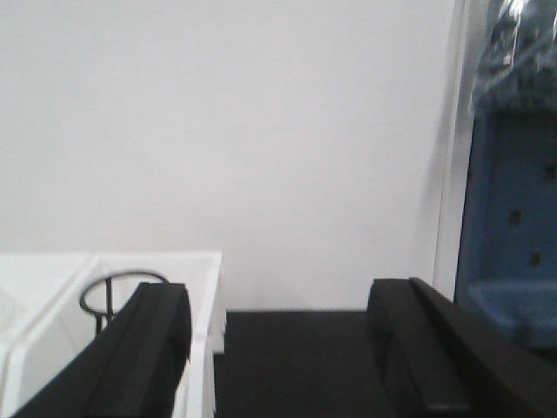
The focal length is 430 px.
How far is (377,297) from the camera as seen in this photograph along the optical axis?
106 mm

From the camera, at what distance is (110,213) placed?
1.933 ft

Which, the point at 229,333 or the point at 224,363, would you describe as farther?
the point at 229,333

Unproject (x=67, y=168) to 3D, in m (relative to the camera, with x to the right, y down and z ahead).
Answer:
(-0.278, -0.038, 0.572)

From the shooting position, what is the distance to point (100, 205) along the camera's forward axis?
0.586m

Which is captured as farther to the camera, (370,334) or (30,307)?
(30,307)

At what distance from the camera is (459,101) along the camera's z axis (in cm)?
54.7

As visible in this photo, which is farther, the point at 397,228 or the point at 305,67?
the point at 397,228

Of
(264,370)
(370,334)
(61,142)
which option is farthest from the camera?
(61,142)

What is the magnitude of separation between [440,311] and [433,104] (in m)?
0.513

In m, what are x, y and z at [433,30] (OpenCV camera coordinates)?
(0.193, -0.205, 0.532)

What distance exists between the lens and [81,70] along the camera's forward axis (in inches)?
21.23

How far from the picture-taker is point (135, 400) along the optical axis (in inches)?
2.79

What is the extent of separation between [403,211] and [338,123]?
0.153m

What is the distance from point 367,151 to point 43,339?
42.2 cm

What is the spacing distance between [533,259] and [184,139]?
49.1 cm

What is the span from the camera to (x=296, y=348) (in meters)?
0.556

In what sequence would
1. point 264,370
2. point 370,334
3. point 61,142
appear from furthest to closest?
point 61,142
point 264,370
point 370,334

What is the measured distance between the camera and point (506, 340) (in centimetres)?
8.3

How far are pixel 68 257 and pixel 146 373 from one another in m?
0.585

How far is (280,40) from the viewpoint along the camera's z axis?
1.751ft

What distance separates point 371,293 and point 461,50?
514mm

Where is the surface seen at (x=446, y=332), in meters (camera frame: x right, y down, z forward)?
(0.034, 0.028, 0.088)
